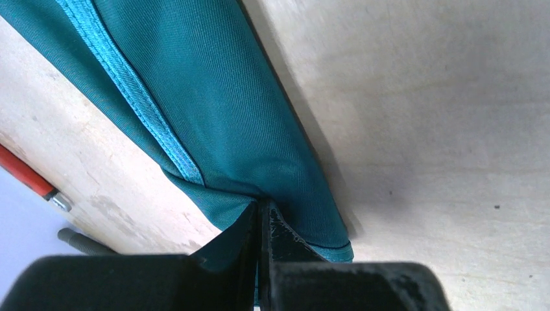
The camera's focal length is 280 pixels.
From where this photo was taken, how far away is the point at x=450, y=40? 71 millimeters
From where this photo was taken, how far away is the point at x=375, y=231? 135 millimeters
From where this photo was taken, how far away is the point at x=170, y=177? 155 millimeters
